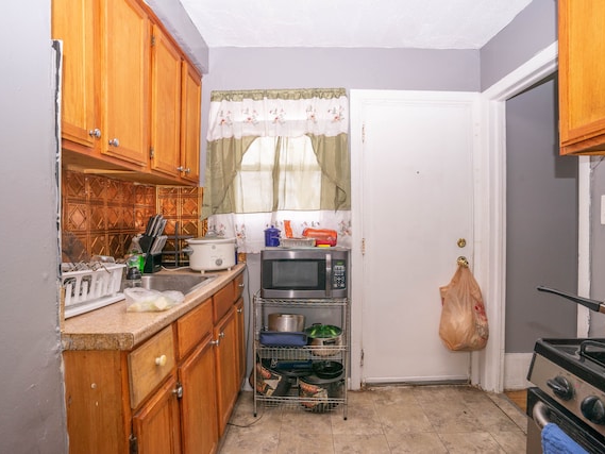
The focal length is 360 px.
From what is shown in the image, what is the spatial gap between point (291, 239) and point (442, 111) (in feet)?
4.51

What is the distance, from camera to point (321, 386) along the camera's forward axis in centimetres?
216

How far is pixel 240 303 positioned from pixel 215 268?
40cm

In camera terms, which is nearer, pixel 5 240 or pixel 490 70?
pixel 5 240

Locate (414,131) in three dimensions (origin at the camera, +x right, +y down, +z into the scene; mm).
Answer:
(773, -661, 2454)

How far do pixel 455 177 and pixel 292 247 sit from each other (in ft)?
4.06

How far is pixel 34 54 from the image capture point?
677 millimetres

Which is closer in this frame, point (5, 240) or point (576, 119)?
point (5, 240)

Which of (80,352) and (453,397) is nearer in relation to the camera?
(80,352)

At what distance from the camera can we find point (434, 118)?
2454 millimetres

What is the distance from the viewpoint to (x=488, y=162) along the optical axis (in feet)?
7.78

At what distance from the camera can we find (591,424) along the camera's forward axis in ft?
2.95

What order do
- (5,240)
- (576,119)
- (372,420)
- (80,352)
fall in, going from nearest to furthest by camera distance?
(5,240) → (80,352) → (576,119) → (372,420)

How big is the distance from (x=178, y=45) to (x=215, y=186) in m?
0.86

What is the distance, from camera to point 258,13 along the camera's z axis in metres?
2.05

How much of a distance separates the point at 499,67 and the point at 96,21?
2.23 meters

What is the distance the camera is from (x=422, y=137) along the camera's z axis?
2.46 m

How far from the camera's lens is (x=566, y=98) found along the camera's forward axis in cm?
131

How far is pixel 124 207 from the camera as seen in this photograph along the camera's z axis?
214 centimetres

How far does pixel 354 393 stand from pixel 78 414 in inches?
72.6

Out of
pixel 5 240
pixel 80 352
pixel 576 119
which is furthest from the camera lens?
pixel 576 119

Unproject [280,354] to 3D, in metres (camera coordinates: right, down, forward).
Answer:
(-0.14, 0.80, 2.25)

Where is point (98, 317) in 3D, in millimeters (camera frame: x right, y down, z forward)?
(-642, 285, 1144)
